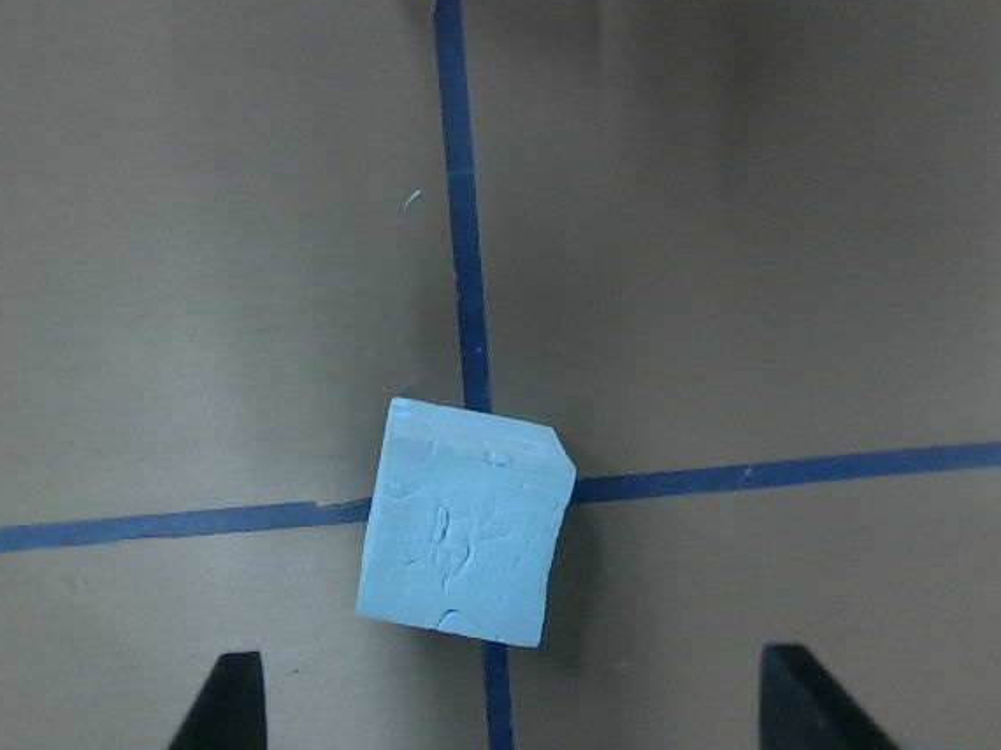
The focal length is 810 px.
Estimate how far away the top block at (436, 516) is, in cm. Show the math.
Physical size ≈ 5.7 cm
Opposite edges: (372, 505), (555, 539)
Apparent size = √((555 - 372)² + (539 - 505)²) = 186 px
Distance = focal length × physical size / apparent size = 810 × 5.7 / 186 = 24.8 cm
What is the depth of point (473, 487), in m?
0.248
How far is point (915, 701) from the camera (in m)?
0.329
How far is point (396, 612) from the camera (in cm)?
25.3
